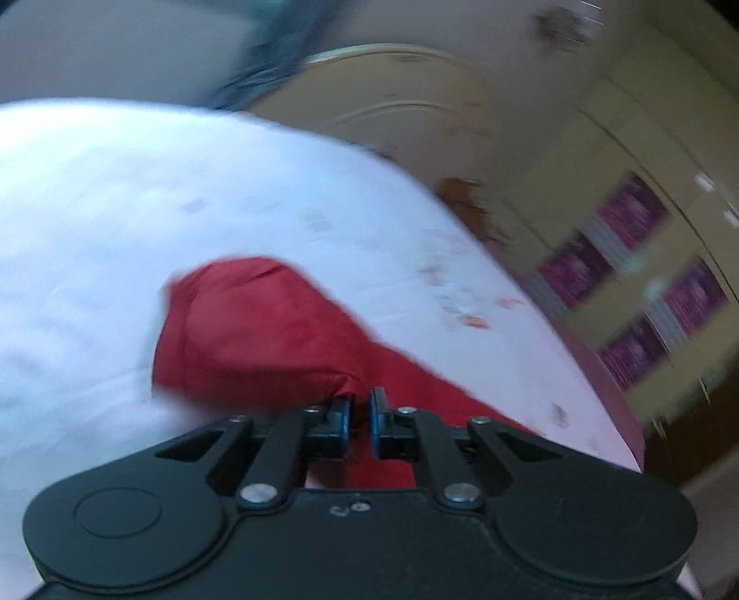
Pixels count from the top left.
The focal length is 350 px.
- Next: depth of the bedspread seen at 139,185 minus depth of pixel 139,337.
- 0.060 meters
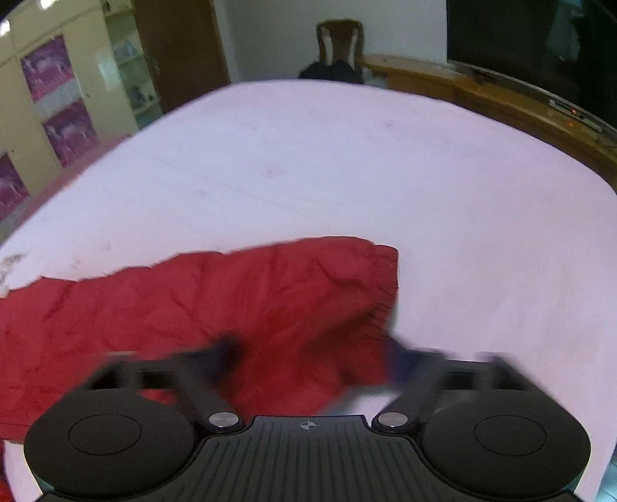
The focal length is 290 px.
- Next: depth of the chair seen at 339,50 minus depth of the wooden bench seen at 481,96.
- 0.768 meters
